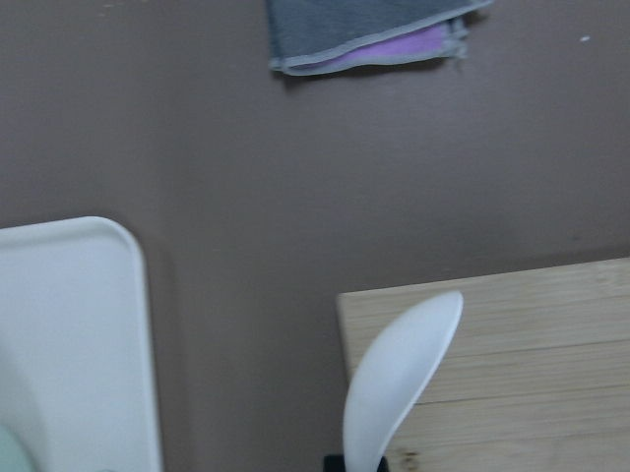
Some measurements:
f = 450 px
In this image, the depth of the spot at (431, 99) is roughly 0.276 m.
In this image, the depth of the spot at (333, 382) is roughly 0.260 m.
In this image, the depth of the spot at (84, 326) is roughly 0.282 m.
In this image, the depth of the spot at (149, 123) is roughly 0.296 m.
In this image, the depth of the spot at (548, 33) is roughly 0.268 m.
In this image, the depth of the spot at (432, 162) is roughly 0.273 m.
